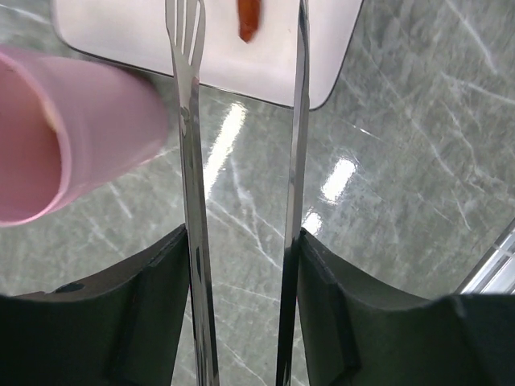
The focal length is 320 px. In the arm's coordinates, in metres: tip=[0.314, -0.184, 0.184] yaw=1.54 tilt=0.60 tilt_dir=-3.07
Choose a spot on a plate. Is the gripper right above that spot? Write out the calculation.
Plate: pixel (122, 31)
Going straight down, the gripper lands at: (264, 163)
Offset right in the image ≈ -0.126 m
Offset up in the image ≈ 0.118 m
Image right, in the arm's axes = (cos(yaw), sin(yaw)) = (cos(1.54), sin(1.54)) = (0.031, 1.000)
Image up, in the arm's axes = (-sin(yaw), cos(yaw)) = (-1.000, 0.031)
Move = offset right * image right + offset up * image up = -0.126 * (0.031, 1.000) + 0.118 * (-1.000, 0.031) = (-0.122, -0.122) m
Target = tip + move = (0.314, -0.184) + (-0.122, -0.122) = (0.192, -0.306) m
Length of the move = sqrt((-0.122)^2 + (-0.122)^2) = 0.173 m
Lined up (within 0.02 m)? 0.173 >= 0.02, so no
